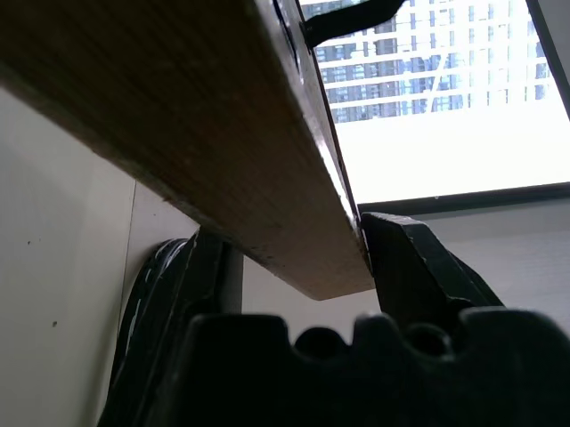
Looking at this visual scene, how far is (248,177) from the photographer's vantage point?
6.3 cm

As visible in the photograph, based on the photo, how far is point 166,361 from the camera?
0.211 ft

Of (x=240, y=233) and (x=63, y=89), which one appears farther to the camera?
(x=240, y=233)

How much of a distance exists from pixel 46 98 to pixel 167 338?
0.046 metres

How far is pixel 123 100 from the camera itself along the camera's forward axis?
0.045 meters

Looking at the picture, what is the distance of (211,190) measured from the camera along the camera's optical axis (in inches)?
2.52

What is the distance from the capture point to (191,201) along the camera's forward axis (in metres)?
0.066

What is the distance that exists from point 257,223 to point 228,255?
0.037 ft

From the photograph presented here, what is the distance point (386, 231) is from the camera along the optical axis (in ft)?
0.282

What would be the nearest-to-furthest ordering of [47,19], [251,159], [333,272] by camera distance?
[47,19]
[251,159]
[333,272]

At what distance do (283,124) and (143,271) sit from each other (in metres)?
0.265

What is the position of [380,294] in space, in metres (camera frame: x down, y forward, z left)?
(0.022, 0.094, -0.027)

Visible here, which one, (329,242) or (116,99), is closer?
(116,99)

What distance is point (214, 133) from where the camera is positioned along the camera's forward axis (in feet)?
0.174

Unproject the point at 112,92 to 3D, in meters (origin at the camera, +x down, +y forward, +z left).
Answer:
(-0.015, 0.044, 0.021)

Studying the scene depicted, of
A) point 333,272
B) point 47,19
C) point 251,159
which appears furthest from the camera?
point 333,272

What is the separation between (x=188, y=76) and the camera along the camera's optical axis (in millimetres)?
44

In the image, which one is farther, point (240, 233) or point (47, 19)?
point (240, 233)

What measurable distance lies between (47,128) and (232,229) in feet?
0.575

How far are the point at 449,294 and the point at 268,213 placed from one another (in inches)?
1.40

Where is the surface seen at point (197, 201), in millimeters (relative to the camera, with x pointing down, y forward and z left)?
(-2, 66, 16)

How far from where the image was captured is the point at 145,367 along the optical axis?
6.5cm
